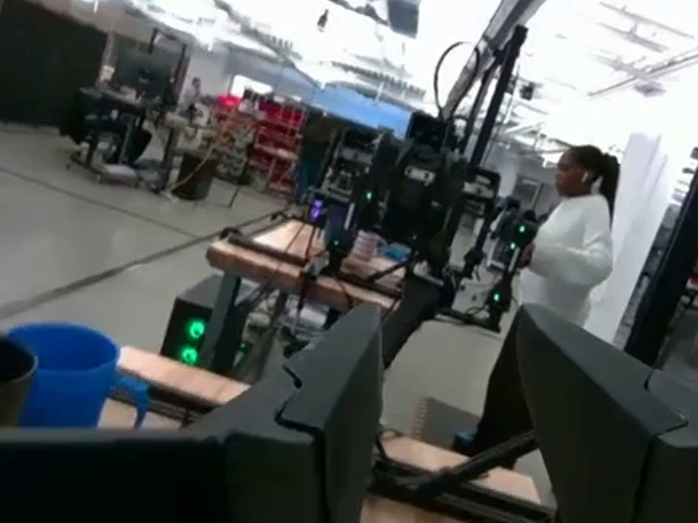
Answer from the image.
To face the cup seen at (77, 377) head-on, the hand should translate 264 mm to the left and 177 mm down.
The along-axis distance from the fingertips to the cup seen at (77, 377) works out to 233 mm.
